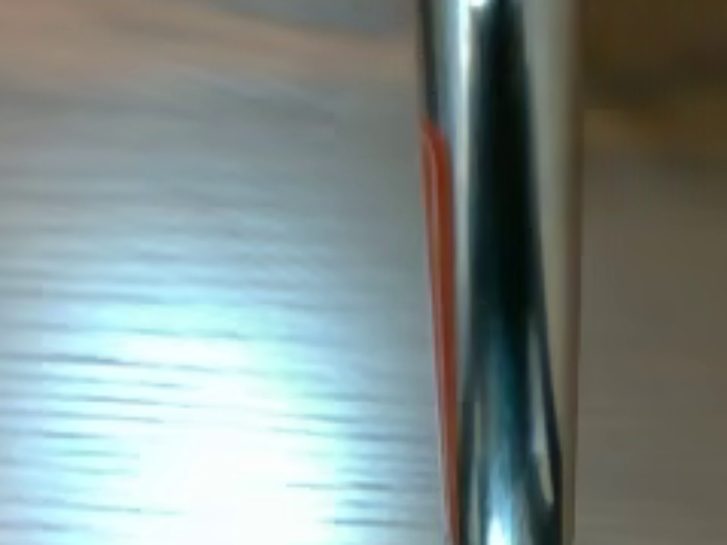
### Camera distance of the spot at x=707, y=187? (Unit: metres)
0.161

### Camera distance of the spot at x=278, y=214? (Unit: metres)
0.174

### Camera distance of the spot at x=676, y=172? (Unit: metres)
0.161

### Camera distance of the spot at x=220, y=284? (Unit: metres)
0.179

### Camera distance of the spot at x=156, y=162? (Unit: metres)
0.174

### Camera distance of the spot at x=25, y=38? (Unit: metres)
0.171

